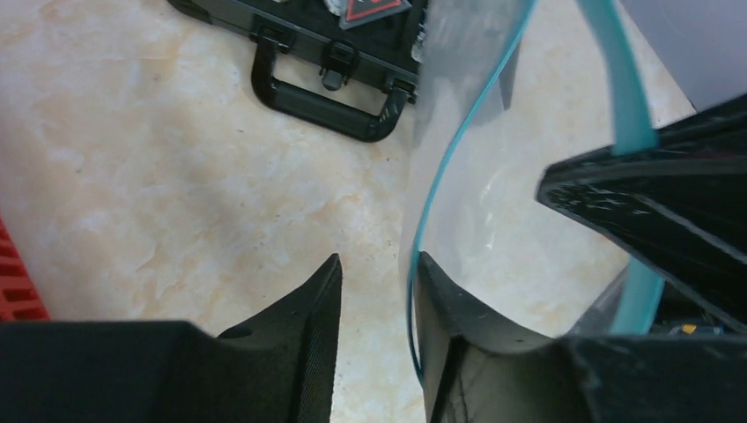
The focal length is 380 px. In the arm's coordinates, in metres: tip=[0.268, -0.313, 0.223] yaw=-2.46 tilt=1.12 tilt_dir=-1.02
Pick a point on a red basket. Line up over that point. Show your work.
Red basket: at (22, 307)
Where the gripper would land: (318, 283)
Error right in the image ≈ -0.196 m
Error up in the image ≈ -0.023 m
Image right, in the arm's axes = (cos(yaw), sin(yaw)) = (cos(-2.46), sin(-2.46)) = (-0.777, -0.630)
Image up, in the arm's axes = (-sin(yaw), cos(yaw)) = (0.630, -0.777)
Move = error right × image right + error up × image up = -0.196 × (-0.777, -0.630) + (-0.023) × (0.630, -0.777) = (0.138, 0.141) m
New position = tip + move = (0.268, -0.313) + (0.138, 0.141) = (0.406, -0.172) m
Length of the move = √(0.138² + 0.141²) = 0.197 m
Lined up to begin with (within 0.02 m)? 0.197 ≥ 0.02, so no
